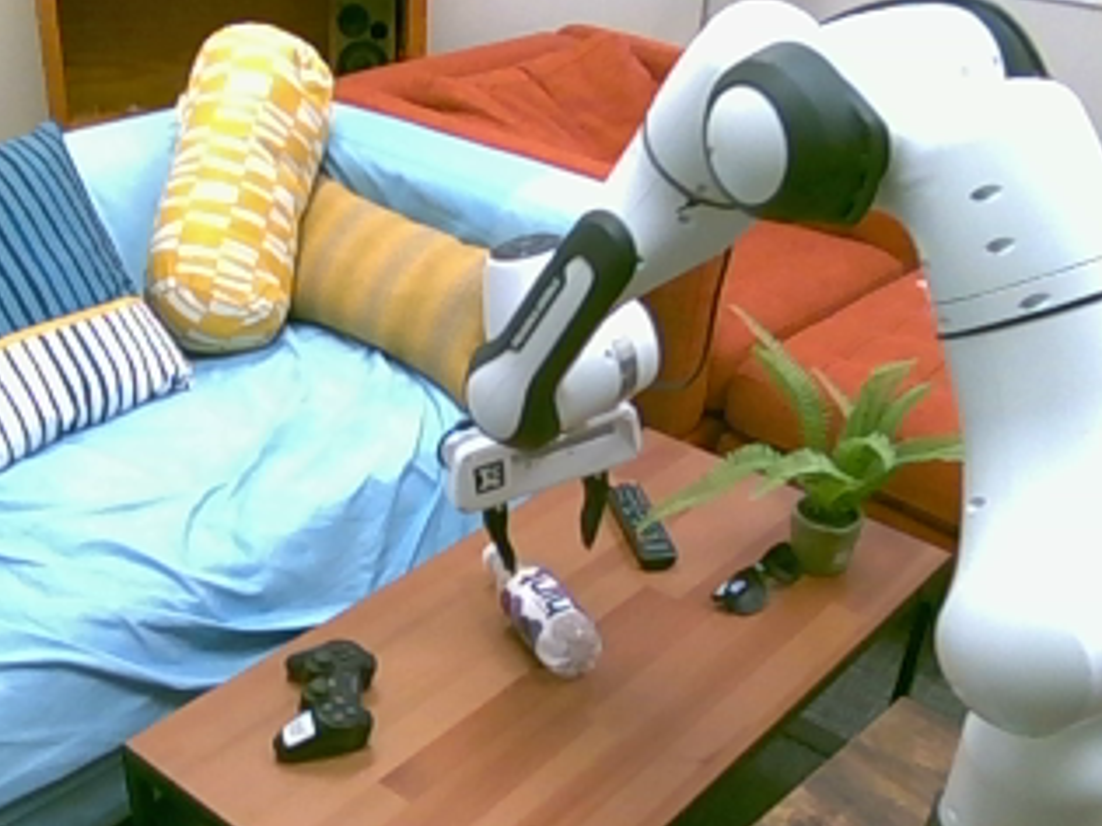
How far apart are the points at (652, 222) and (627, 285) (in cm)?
4.9
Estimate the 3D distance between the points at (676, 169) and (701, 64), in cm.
7.1
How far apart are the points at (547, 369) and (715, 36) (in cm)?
28.1
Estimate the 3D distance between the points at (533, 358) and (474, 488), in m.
0.250
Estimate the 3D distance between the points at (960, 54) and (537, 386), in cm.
40.1
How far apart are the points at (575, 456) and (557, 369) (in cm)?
27.3
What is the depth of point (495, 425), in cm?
115.1
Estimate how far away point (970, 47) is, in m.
0.800
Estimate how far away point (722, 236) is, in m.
0.981
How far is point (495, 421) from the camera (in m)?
1.148
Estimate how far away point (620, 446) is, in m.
1.359
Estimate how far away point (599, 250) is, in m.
1.000
